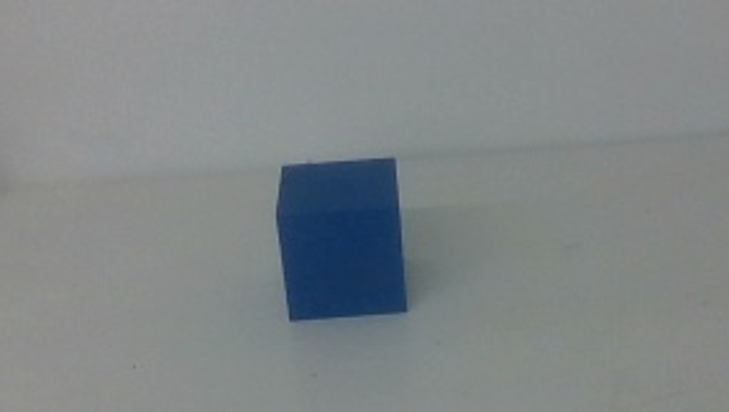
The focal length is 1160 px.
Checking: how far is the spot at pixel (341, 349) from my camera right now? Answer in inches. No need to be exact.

Estimated at 19 in.

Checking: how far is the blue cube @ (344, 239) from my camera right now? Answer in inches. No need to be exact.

Estimated at 19 in.

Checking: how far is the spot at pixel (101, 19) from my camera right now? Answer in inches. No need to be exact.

Estimated at 24 in.

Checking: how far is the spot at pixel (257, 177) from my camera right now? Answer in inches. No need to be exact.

Estimated at 25 in.

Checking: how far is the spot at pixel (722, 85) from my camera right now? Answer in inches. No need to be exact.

Estimated at 25 in.

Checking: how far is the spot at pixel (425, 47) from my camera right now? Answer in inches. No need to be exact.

Estimated at 24 in.

